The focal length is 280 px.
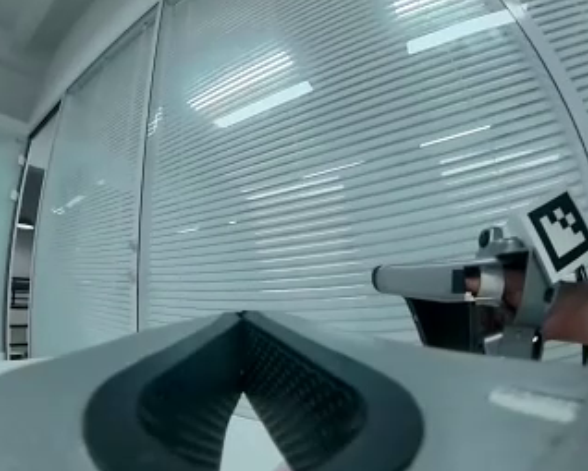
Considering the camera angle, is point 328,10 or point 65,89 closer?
point 328,10

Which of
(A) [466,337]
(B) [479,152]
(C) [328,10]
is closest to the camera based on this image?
(A) [466,337]

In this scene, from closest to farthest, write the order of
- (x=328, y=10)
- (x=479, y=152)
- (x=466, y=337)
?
(x=466, y=337), (x=479, y=152), (x=328, y=10)

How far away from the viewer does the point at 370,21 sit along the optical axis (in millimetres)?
573

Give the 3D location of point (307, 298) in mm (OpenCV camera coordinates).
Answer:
(30, 133, 602)

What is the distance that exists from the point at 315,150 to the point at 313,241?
20.4 cm

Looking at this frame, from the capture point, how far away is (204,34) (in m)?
0.817

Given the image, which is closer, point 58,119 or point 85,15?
point 58,119

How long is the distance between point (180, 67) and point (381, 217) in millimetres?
875

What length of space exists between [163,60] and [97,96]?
57.2 cm

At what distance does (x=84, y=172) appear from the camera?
1.046 metres

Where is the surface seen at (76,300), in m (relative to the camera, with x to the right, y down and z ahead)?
(-0.870, 0.308, 0.945)

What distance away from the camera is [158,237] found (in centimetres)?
78.7

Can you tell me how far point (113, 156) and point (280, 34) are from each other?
0.805 meters

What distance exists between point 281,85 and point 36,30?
121.04 inches

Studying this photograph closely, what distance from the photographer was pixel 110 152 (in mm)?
965

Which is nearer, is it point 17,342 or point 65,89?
point 65,89

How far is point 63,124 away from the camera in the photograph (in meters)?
1.285

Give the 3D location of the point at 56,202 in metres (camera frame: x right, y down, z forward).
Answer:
(-1.246, -0.128, 1.144)

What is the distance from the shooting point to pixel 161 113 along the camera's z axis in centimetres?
84.9

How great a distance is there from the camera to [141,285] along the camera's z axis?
79.0cm

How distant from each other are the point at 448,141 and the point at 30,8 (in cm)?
333.1

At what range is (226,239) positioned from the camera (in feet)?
2.279
